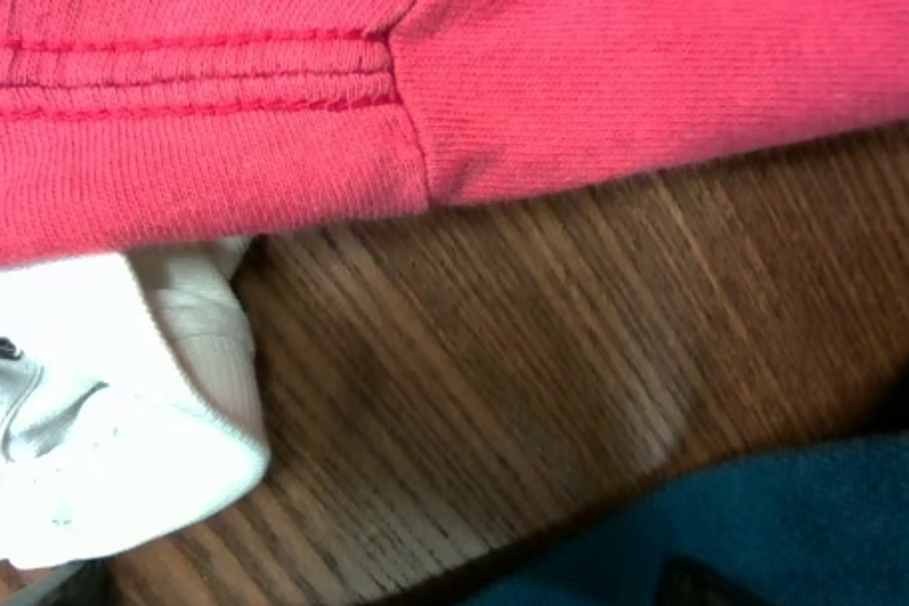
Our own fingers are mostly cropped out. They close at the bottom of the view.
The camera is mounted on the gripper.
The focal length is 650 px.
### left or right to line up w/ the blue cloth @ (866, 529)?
Right.

